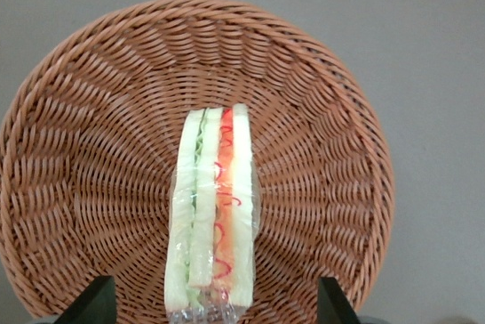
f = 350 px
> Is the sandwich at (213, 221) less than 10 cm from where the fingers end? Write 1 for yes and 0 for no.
1
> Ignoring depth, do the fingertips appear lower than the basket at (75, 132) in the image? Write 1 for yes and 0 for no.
1
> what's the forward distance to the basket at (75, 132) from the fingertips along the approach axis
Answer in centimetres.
13.1 cm
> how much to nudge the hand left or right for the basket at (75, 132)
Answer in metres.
0.126 m left
